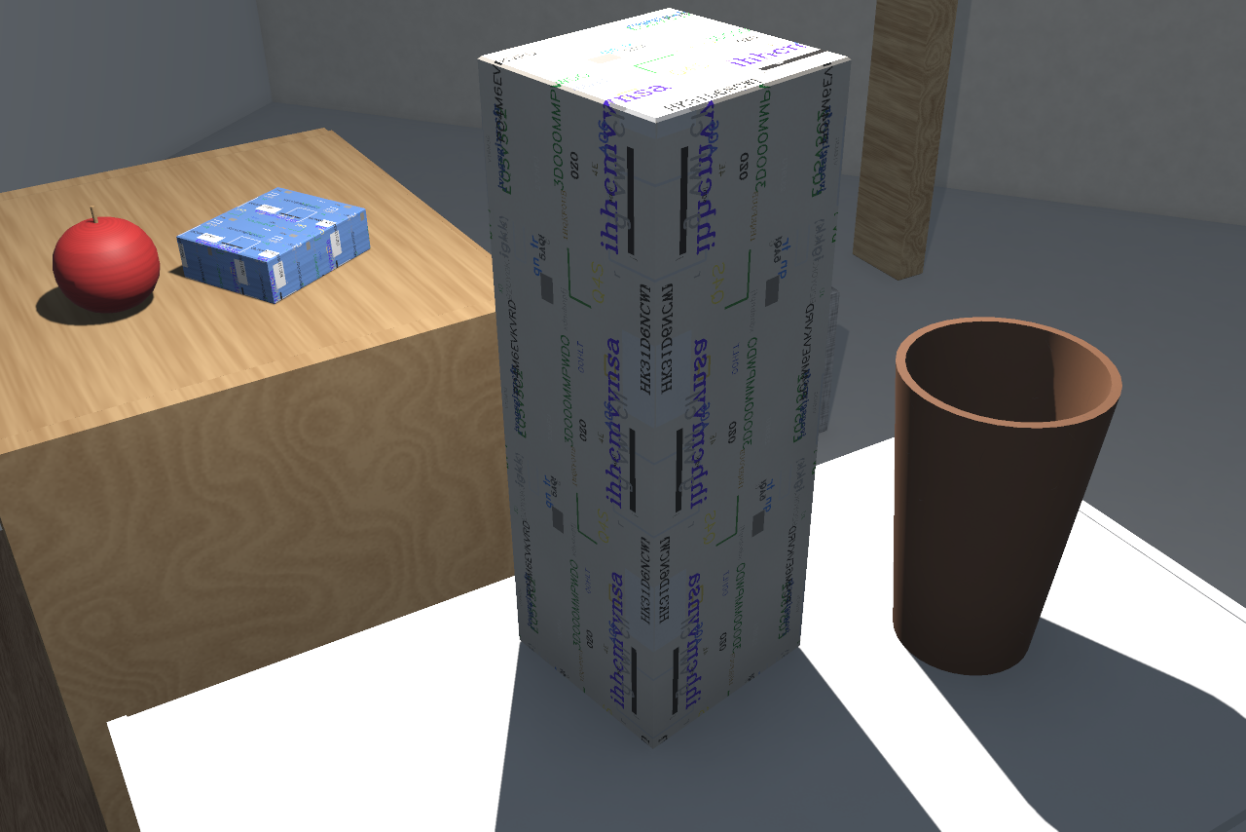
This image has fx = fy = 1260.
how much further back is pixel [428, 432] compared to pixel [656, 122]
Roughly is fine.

Depth difference is 48 centimeters.

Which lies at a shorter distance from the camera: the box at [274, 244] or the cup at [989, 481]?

The cup, by the look of it.

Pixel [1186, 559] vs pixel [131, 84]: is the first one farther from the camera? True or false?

false

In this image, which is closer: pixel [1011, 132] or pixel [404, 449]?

Pixel [404, 449] is nearer the lens.

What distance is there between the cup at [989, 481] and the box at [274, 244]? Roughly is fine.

About 52 centimeters.

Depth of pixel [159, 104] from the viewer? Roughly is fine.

441 centimeters from the camera.

